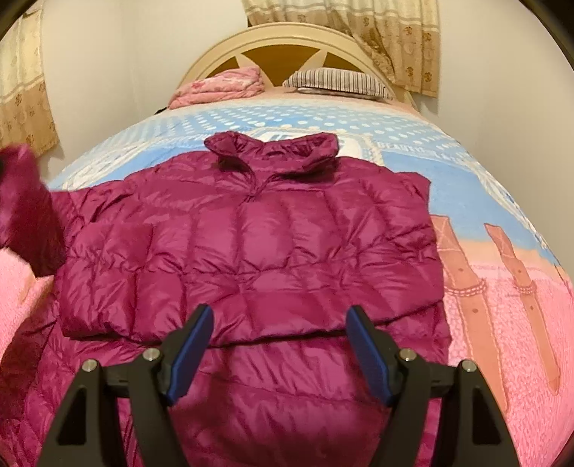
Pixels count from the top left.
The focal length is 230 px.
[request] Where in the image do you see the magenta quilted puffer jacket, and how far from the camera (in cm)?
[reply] x=245, y=248, 19.4 cm
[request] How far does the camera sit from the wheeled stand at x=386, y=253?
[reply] I can't tell, because I don't see any wheeled stand.
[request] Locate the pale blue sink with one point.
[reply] There isn't a pale blue sink in this view.
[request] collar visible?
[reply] yes
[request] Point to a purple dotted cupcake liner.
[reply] This photo doesn't show any purple dotted cupcake liner.
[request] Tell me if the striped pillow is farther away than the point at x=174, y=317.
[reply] yes
